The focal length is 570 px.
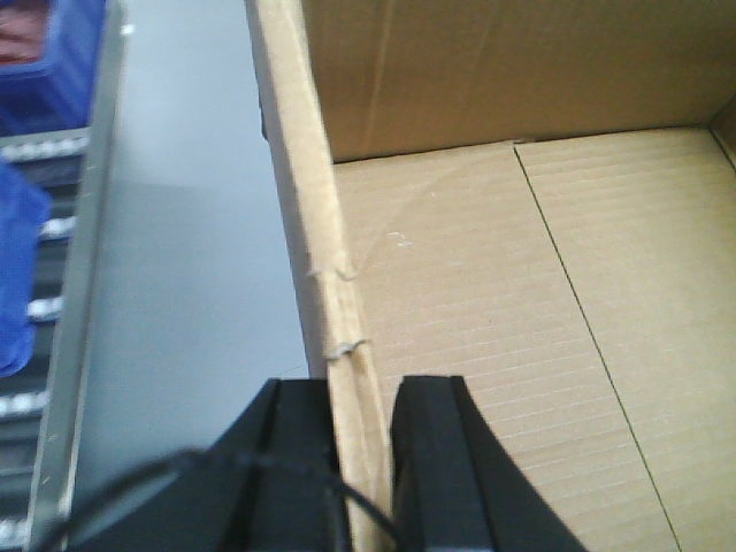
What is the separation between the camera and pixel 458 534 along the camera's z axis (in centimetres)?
7.1

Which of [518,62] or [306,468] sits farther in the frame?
[518,62]

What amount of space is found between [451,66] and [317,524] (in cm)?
26.3

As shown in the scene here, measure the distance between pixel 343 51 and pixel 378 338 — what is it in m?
0.150

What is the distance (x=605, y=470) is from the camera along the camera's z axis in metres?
0.284

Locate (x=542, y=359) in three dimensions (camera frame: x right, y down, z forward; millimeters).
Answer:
(100, 58, 304)

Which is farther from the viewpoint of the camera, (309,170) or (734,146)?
(734,146)

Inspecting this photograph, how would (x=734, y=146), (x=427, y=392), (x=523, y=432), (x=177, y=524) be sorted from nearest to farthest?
(x=177, y=524), (x=427, y=392), (x=523, y=432), (x=734, y=146)

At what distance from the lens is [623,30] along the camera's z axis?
0.296 meters

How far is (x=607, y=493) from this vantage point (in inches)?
10.97

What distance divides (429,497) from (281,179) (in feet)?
0.282

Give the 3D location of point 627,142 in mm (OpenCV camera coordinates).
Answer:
(178, -71, 373)

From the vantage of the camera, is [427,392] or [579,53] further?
[579,53]

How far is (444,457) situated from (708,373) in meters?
0.290

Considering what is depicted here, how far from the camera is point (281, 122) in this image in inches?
4.83

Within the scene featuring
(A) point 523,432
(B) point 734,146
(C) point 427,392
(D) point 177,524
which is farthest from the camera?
(B) point 734,146

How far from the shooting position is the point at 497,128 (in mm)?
359

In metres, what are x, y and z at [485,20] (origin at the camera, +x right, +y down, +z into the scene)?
(0.063, -0.110, 0.272)

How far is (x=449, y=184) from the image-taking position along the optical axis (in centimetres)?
34.0

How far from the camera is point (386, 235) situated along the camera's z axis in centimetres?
33.7

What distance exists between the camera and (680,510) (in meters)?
0.278

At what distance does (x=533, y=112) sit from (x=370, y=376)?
294mm
